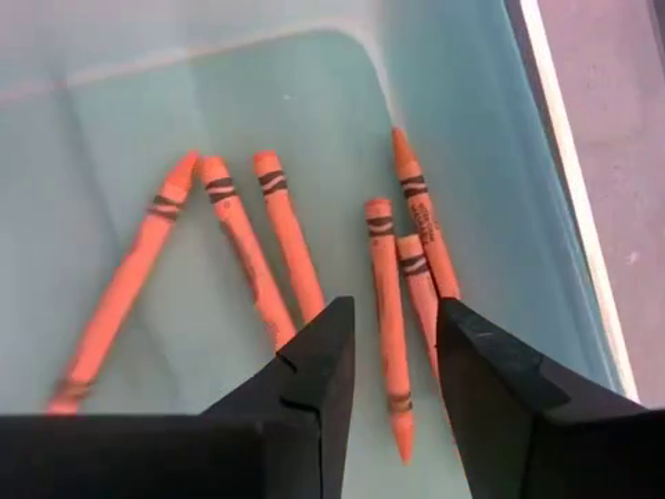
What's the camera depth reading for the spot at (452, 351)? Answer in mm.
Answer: 90
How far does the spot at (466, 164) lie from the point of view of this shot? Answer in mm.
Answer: 160
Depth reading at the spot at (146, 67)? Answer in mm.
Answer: 151
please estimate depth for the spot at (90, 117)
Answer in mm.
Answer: 148
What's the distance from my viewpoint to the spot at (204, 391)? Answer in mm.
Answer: 150
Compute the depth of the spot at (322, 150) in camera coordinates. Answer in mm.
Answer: 158
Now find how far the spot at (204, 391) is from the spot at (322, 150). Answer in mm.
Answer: 90
